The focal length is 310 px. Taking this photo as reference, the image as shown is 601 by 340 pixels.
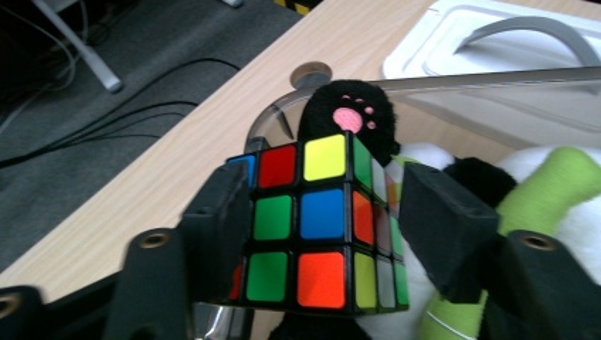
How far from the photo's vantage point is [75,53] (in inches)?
65.20

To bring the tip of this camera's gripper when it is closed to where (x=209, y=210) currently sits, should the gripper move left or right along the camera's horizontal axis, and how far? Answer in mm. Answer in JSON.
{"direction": "left", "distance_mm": 31}

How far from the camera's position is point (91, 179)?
1200 millimetres

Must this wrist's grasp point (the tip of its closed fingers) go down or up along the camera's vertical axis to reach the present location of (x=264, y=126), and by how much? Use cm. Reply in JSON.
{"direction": "up", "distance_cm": 3.0}

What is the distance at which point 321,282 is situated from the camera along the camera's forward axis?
0.081 meters

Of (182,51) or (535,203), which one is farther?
(182,51)

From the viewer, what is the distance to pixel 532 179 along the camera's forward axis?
109 millimetres

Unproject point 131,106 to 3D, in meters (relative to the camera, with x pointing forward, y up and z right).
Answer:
(1.378, 0.285, -0.763)

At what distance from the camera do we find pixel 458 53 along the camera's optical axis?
32.7 cm

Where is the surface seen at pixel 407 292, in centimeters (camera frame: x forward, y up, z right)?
(12.5, -5.0, 4.4)

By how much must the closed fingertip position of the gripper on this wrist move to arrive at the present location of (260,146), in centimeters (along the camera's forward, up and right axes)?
(4.3, 1.9, -3.0)

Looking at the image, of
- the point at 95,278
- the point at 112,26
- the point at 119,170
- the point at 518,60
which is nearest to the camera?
the point at 95,278

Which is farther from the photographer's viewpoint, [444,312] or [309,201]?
[444,312]

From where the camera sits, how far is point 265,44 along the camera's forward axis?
1433 mm

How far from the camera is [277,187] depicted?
4.00 inches

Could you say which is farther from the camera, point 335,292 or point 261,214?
point 261,214

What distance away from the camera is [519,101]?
153mm

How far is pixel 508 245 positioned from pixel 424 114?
0.387ft

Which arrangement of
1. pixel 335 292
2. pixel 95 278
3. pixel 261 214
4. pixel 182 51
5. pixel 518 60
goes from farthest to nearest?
pixel 182 51 → pixel 518 60 → pixel 95 278 → pixel 261 214 → pixel 335 292

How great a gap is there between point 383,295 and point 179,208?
253 mm

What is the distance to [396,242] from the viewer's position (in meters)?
0.114

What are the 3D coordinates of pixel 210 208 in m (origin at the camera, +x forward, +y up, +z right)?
(0.071, -0.009, -0.021)

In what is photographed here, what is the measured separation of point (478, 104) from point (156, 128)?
4.359 ft

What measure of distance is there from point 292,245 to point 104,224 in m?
0.295

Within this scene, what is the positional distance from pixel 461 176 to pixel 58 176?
4.999 ft

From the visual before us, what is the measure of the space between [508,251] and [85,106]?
175.7 cm

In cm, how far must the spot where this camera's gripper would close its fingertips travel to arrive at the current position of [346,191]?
2.5
